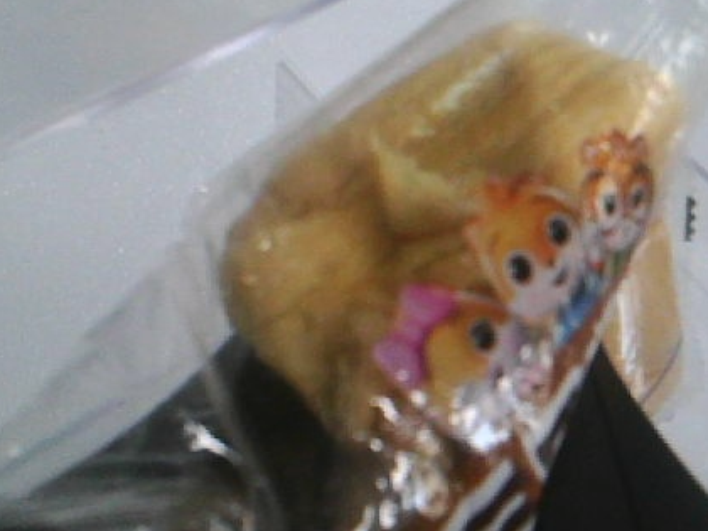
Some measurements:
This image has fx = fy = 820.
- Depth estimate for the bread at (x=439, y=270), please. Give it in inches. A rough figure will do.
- 3 inches.
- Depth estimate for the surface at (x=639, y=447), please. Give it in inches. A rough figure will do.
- 3 inches.
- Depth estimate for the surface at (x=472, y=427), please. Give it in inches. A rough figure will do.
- 3 inches.
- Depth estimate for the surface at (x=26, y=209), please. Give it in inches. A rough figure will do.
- 13 inches.
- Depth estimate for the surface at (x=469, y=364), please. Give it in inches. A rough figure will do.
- 3 inches.
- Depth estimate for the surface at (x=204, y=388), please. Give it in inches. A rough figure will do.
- 4 inches.
